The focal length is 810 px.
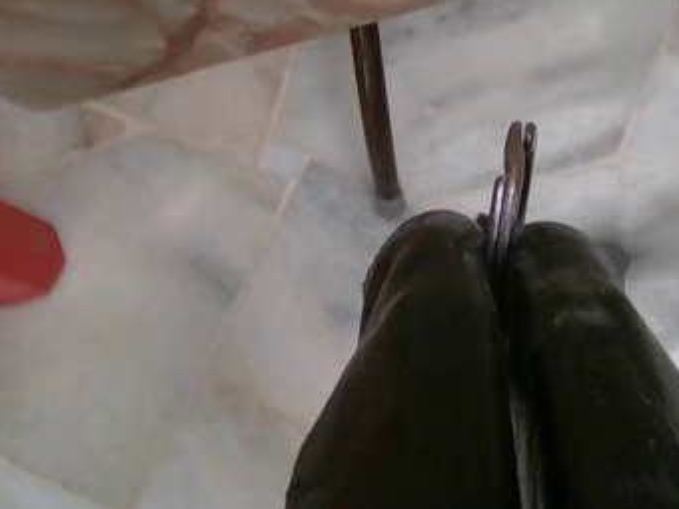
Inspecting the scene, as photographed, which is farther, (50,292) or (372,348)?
(50,292)

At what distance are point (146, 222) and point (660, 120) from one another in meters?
0.478

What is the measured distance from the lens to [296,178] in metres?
0.735

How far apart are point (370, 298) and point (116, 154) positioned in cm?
71.4

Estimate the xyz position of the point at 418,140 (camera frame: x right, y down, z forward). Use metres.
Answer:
(0.071, -0.105, 0.726)

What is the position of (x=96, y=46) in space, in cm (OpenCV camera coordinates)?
(-12.7, -11.0, 43.2)

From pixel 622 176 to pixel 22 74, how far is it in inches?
19.45

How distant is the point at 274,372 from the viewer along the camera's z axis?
707 millimetres

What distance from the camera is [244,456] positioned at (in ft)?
2.291

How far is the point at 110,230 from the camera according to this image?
752 millimetres

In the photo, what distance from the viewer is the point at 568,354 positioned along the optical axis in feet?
0.215

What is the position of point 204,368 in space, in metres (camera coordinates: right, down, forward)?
(-0.116, 0.097, 0.717)

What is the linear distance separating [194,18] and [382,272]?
1.213ft

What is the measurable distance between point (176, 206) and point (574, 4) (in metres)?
0.417

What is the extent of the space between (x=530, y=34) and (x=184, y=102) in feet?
1.086

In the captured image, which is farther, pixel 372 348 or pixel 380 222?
pixel 380 222

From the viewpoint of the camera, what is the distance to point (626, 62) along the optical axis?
71.3 centimetres

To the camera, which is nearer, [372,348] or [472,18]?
[372,348]

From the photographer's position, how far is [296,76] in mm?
752

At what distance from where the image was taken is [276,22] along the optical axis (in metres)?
0.444

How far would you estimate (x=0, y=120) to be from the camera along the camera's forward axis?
788 millimetres
